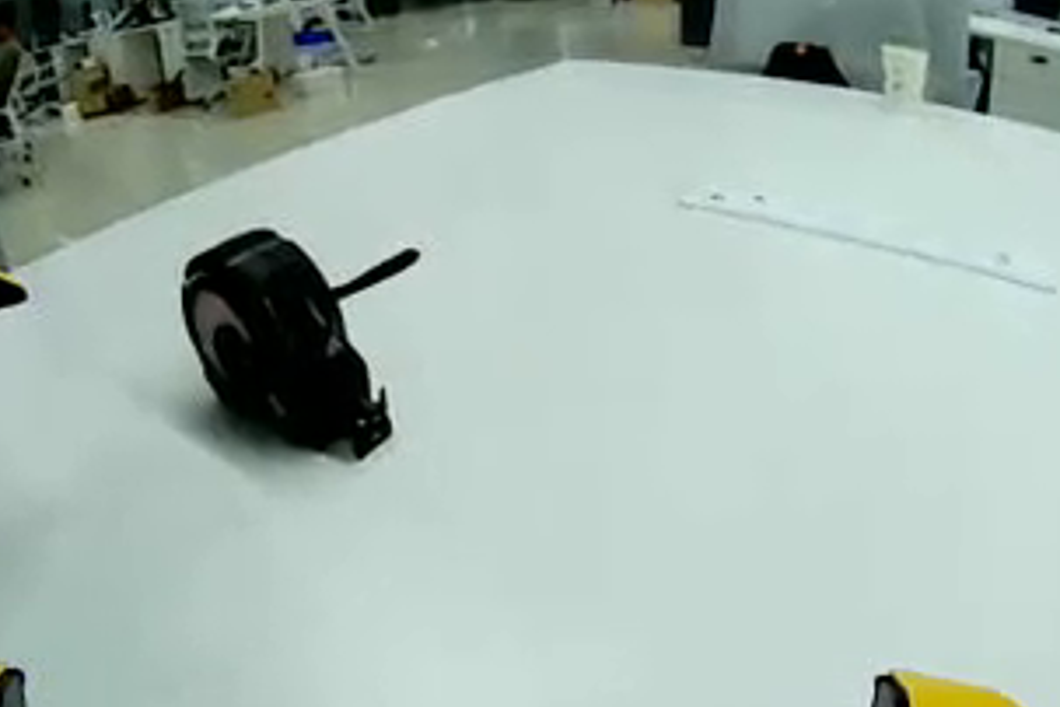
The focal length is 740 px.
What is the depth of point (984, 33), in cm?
256.4
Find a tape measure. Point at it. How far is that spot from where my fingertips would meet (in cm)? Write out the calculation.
Where the fingertips would meet: at (474, 658), depth ≈ 12.5 cm
Tape measure: at (267, 327), depth ≈ 29.9 cm
Ahead = object depth − fingertip depth = 29.9 − 12.5 = 17.4 cm
Right of the fingertips ≈ -8.0 cm
Down from the fingertips ≈ -5.9 cm
Straight-line distance = √(ahead² + right² + down²) = √(17.4² + (-8.0)² + (-5.9)²) = 20.0 cm
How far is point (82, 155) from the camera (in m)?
4.093
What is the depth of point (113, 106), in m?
4.945
